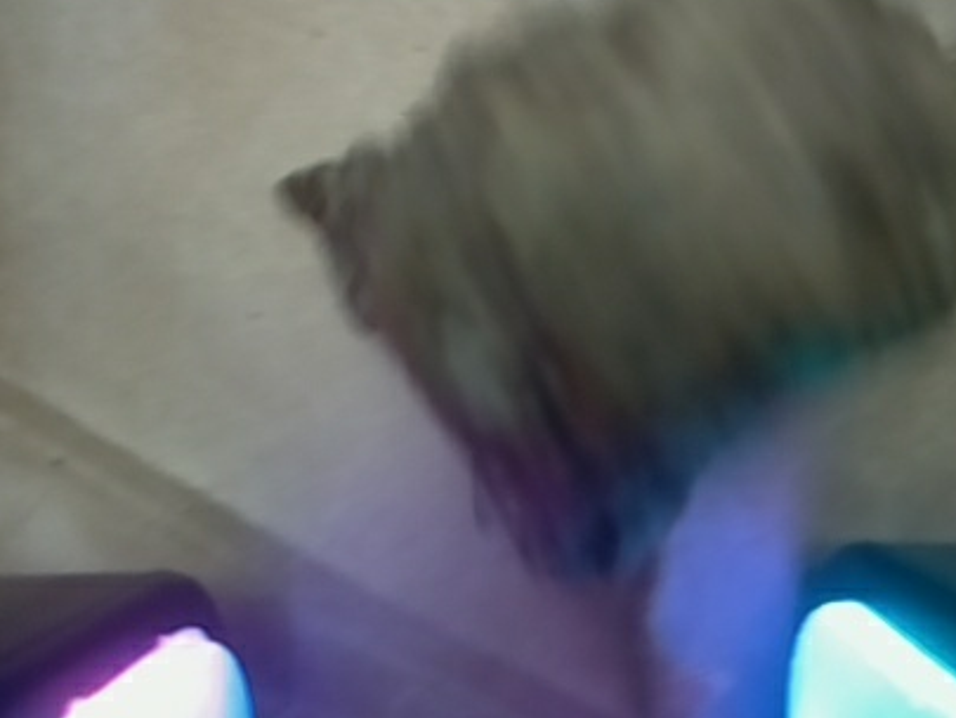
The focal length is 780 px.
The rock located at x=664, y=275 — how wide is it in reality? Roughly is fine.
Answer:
51 mm.
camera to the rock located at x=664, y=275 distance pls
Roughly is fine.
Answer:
64 mm.
